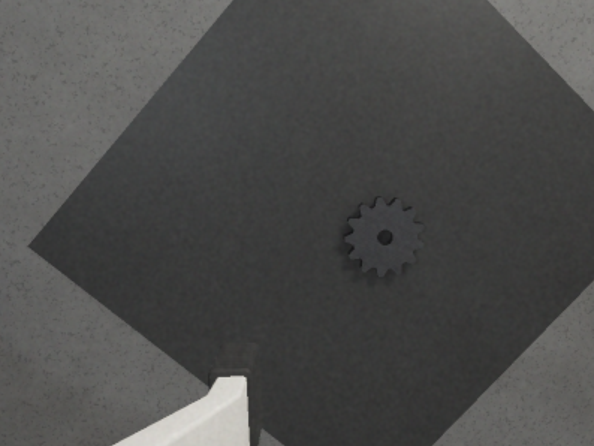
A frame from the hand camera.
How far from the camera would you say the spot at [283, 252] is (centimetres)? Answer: Roughly 39.6 centimetres.
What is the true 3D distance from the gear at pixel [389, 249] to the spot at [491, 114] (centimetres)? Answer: Roughly 11.5 centimetres.
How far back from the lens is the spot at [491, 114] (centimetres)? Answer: Roughly 38.0 centimetres.
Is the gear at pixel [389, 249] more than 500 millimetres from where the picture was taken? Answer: No.
